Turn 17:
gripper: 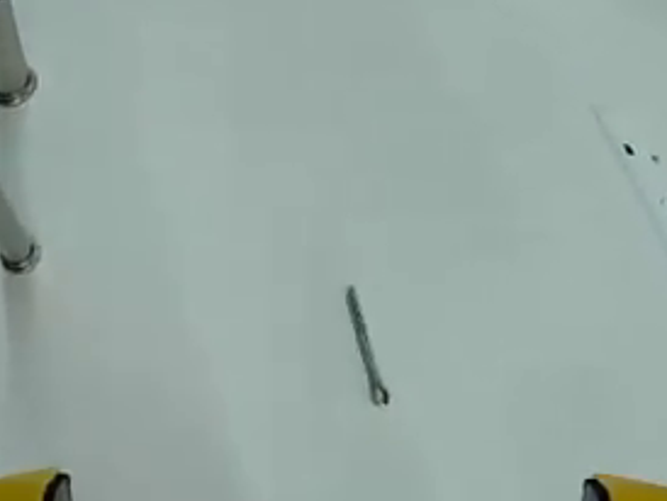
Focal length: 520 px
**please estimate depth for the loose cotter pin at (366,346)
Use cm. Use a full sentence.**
Along the camera's viewing axis, the loose cotter pin at (366,346) is 21.4 cm out.

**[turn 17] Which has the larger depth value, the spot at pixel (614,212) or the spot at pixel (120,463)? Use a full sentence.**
Comparing the spot at pixel (120,463) and the spot at pixel (614,212), the more distant object is the spot at pixel (614,212).

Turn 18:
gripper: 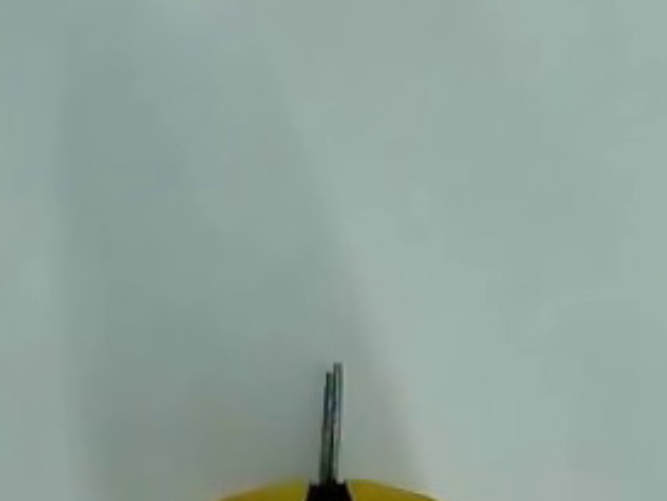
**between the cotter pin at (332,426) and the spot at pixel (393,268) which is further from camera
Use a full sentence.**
Ranking the cotter pin at (332,426) and the spot at pixel (393,268) by depth, the farther comes out as the spot at pixel (393,268).

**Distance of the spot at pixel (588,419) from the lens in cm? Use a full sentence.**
The range from the camera to the spot at pixel (588,419) is 13.2 cm.

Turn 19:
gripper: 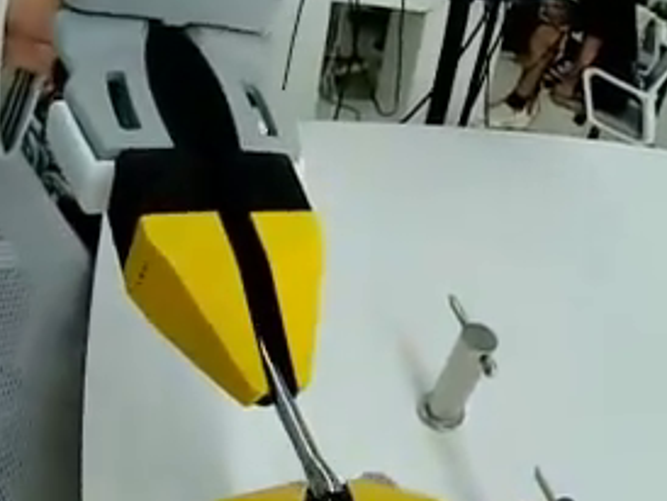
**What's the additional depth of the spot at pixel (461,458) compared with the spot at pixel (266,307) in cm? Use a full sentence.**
Taking the spot at pixel (266,307) as the reference, the spot at pixel (461,458) is farther away by 12.7 cm.

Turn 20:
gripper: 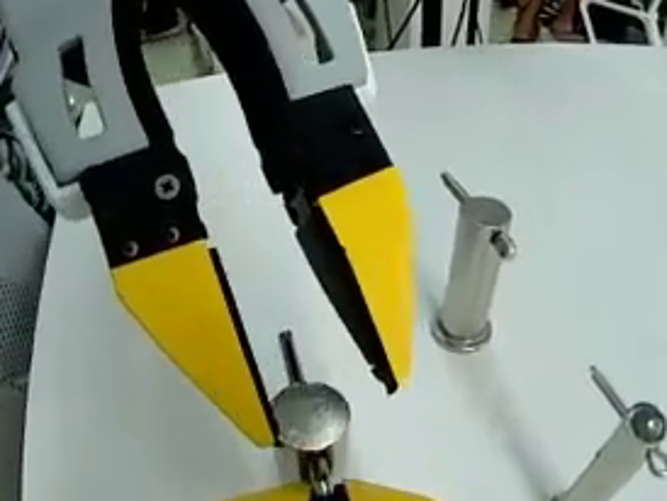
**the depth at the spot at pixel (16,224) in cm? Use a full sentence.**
The scene depth at the spot at pixel (16,224) is 26.7 cm.

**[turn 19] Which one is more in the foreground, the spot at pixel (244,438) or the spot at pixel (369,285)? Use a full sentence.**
From the camera's viewpoint, the closer of the spot at pixel (244,438) and the spot at pixel (369,285) is the spot at pixel (244,438).

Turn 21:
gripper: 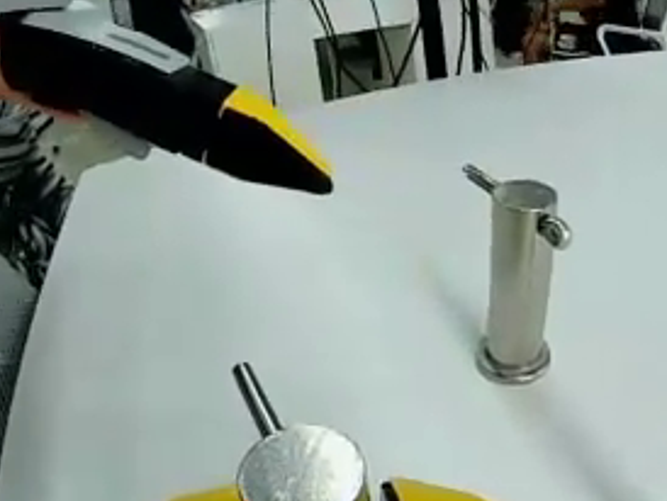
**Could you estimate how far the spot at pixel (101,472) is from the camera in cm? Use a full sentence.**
The distance from the camera to the spot at pixel (101,472) is 14.5 cm.

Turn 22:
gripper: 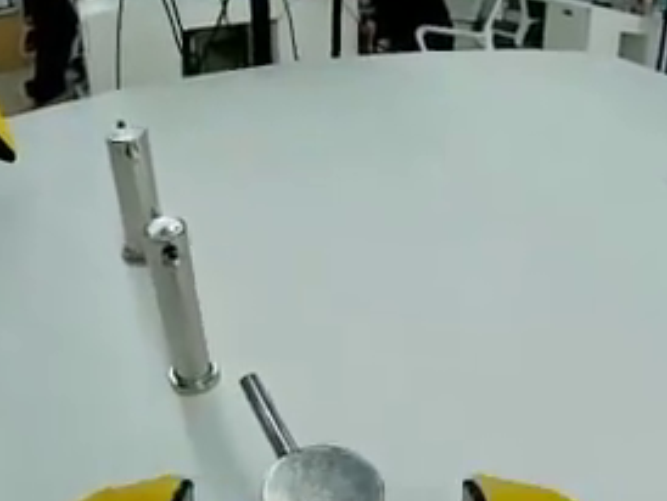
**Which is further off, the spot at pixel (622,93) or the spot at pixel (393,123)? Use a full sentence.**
Depth comparison of the spot at pixel (622,93) and the spot at pixel (393,123): the farther is the spot at pixel (622,93).

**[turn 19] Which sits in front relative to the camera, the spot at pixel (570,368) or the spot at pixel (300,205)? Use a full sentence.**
Between the spot at pixel (570,368) and the spot at pixel (300,205), the lens is nearest to the spot at pixel (300,205).

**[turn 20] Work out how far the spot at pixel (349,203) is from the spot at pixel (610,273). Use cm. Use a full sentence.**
From the spot at pixel (349,203) to the spot at pixel (610,273) it is 19.5 cm.

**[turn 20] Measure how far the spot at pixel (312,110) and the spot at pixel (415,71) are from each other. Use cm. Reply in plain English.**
Straight-line distance, the spot at pixel (312,110) to the spot at pixel (415,71): 38.9 cm.

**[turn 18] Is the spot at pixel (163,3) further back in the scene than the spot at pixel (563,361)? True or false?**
true

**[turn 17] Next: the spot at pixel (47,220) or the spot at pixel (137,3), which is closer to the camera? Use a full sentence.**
The nearer to the camera, of the spot at pixel (47,220) and the spot at pixel (137,3), is the spot at pixel (47,220).

